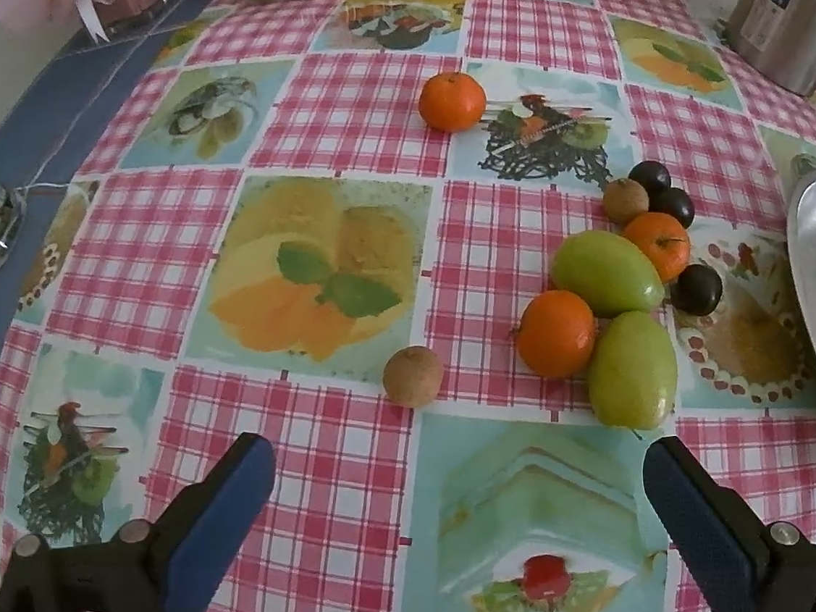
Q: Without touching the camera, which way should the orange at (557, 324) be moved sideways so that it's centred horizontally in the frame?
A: Left.
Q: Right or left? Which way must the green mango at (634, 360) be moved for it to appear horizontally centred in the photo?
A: Left.
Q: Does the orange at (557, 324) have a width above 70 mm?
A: No.
